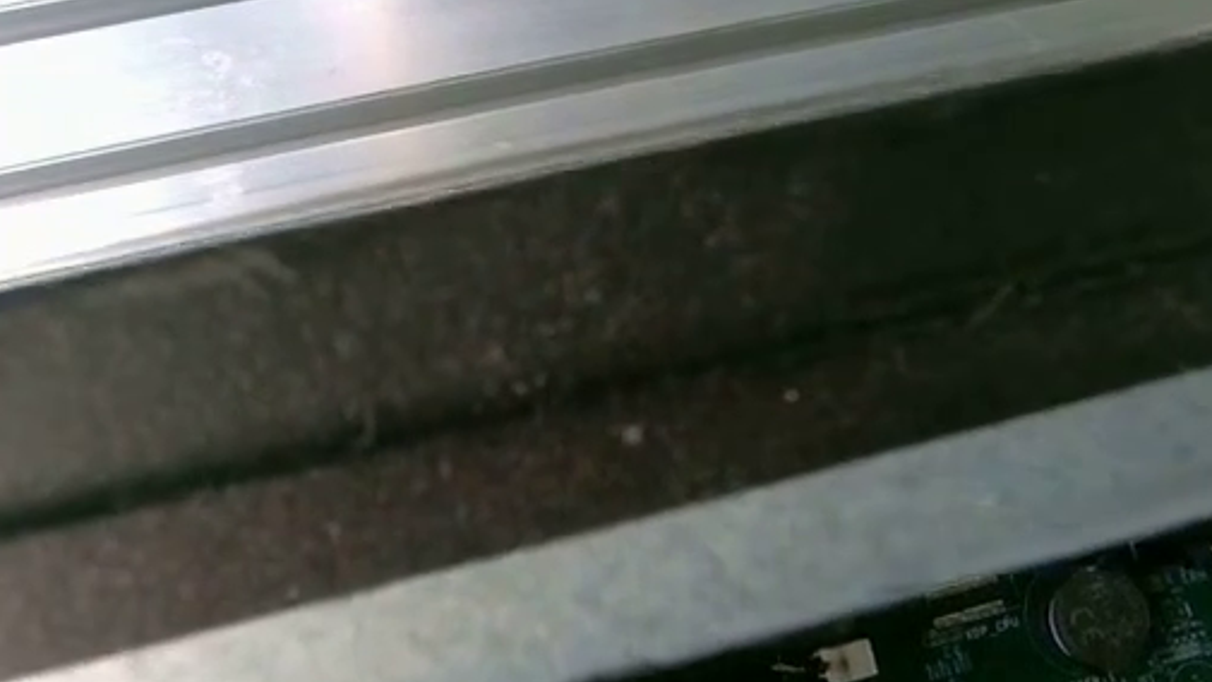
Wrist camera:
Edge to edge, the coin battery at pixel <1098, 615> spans 2cm.
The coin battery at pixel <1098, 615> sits 18cm from the camera.
